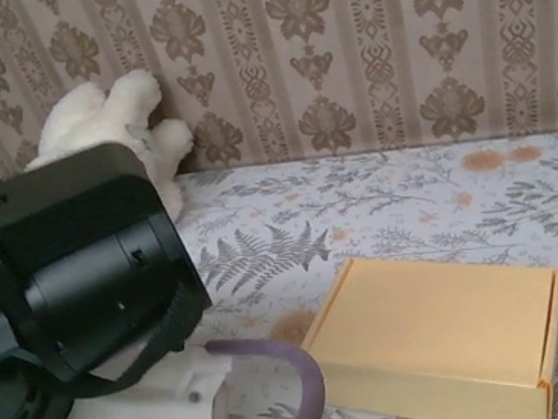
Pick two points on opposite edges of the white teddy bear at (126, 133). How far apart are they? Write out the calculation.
True size: about 15.0 cm
Edges: (54, 108), (184, 154)
Size in pixels = sqrt((184 - 54)^2 + (154 - 108)^2) = 138 px
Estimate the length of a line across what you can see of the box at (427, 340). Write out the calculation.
True size: about 15.2 cm
Edges: (312, 328), (557, 354)
Size in pixels = sqrt((557 - 312)^2 + (354 - 328)^2) = 246 px
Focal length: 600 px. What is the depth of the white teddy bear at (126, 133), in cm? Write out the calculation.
Depth = focal length * true size / size in pixels = 600 * 15.0 / 138 = 65.2 cm
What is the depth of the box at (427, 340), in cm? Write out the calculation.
Depth = focal length * true size / size in pixels = 600 * 15.2 / 246 = 37.1 cm
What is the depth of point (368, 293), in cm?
41.2
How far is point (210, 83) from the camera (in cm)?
69.3
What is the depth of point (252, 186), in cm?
66.4
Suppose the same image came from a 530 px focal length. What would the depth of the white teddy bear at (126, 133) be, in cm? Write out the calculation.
Depth = focal length * true size / size in pixels = 530 * 15.0 / 138 = 57.6 cm
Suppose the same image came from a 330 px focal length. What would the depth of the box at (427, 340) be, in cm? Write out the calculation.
Depth = focal length * true size / size in pixels = 330 * 15.2 / 246 = 20.4 cm
